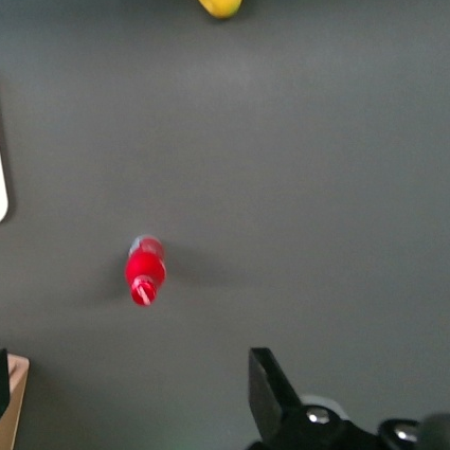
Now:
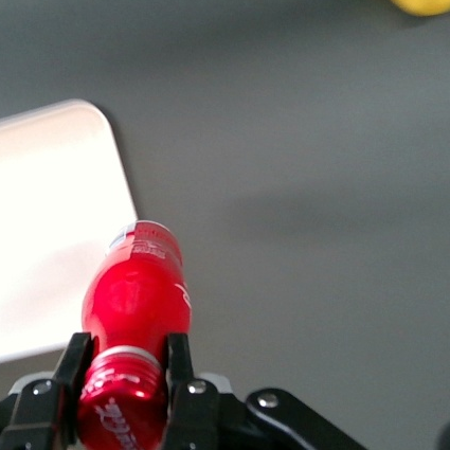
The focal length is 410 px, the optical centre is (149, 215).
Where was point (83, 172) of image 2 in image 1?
out of view
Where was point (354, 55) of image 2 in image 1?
[168, 37]
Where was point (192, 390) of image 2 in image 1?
on the gripper
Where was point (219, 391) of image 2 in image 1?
on the gripper
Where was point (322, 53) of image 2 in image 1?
[145, 32]
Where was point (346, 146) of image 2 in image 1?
[158, 103]
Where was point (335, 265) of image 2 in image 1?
[144, 193]
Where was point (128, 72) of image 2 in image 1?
[4, 25]
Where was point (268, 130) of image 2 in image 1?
[102, 83]
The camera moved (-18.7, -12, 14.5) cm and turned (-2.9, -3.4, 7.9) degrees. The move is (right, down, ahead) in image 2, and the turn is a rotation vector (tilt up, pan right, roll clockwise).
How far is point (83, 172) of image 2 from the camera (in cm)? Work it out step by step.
In image 1: out of view, so can't triangulate
Depth by eye ≈ 44.8 cm
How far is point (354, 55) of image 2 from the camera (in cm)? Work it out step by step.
In image 1: (168, 37)
Lens distortion: small
Without the rotation = (168, 37) rotated by (2.9, 3.4, -7.9) degrees = (166, 9)
Disparity in x = 166 - 354 = -188 px
Pixels from centre = 166 - 149 = 17 px
Depth = (focal length × move right - pixels from centre × move ahead) / disparity = (410 × (-18.7) - 17 × 14.5) / (-188) = (-7667 - 246.5) / (-188) = -7913.5 / (-188) = 42.1 cm
